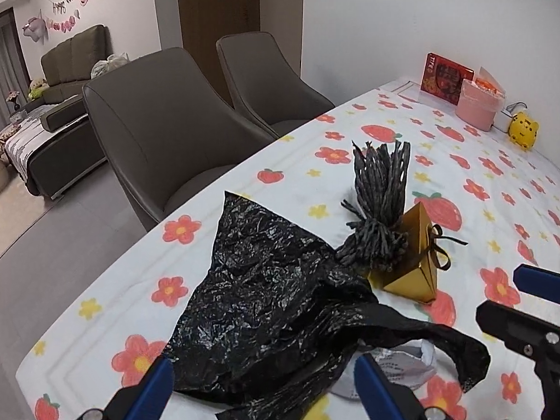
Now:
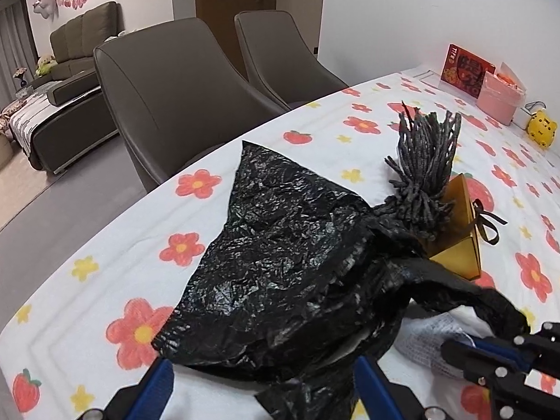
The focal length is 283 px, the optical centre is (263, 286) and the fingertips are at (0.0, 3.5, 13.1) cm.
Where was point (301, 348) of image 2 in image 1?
[256, 380]
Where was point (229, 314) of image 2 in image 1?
[210, 349]
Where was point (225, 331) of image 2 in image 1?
[206, 363]
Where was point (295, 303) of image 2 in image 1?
[261, 341]
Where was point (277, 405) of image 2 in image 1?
out of view
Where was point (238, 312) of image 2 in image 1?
[217, 347]
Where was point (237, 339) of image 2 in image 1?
[215, 369]
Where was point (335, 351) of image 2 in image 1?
[287, 382]
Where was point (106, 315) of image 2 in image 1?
[111, 348]
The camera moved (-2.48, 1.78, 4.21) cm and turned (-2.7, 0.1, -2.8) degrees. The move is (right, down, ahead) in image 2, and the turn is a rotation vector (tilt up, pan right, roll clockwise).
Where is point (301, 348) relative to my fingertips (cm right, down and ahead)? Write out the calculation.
In image 1: (256, 380)
Lens distortion: small
Corrected for the turn = (256, 380) rotated by (2.7, -0.1, 2.8) degrees = (251, 365)
Disparity in x = 251 - 301 = -50 px
Pixels from centre = 251 - 263 = -12 px
Depth = (focal length * move right - pixels from centre * move ahead) / disparity = (283 * (-2.48) - (-12) * 4.21) / (-50) = (-701.84 - (-50.52)) / (-50) = -651.32 / (-50) = 13.0 cm
Right of the camera = (x - centre x) * depth / focal length = (301 - 263) * 13.0 / 283 = 1.7 cm
Down from the camera = (y - centre y) * depth / focal length = (348 - 286) * 13.0 / 283 = 2.8 cm
Offset = (right, down, depth) - fingertips = (1.7, 2.8, 13.0) - (0.0, 3.5, 13.1) = (1.7, -0.7, -0.1) cm
Between the fingers? yes
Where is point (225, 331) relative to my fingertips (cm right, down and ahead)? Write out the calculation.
In image 1: (206, 363)
Lens distortion: too large to triangulate
Depth ~ 15.8 cm
Right of the camera = (x - centre x) * depth / focal length = (225 - 263) * 15.8 / 283 = -2.1 cm
Down from the camera = (y - centre y) * depth / focal length = (331 - 286) * 15.8 / 283 = 2.5 cm
Offset = (right, down, depth) - fingertips = (-2.1, 2.5, 15.8) - (0.0, 3.5, 13.1) = (-2.1, -1.0, 2.7) cm
Between the fingers? no
